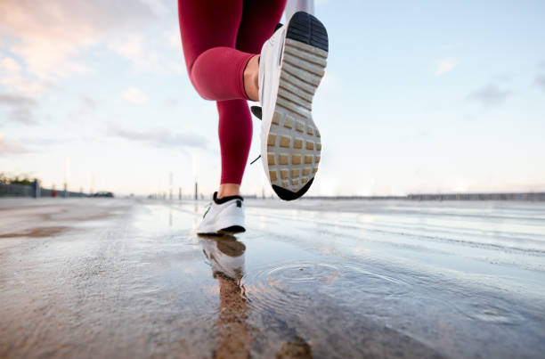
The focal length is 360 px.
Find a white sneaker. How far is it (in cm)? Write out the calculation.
Location: (291, 104)
Opposite edges: (286, 199), (298, 12)
Size in the image = sqrt((298 - 286)^2 + (199 - 12)^2) = 187 px
Real size: about 26.5 cm
Distance from the camera = focal length * real size / size in the image = 360 * 26.5 / 187 = 51.0 cm
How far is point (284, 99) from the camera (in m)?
0.506
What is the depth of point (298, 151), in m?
0.510
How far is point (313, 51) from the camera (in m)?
0.526
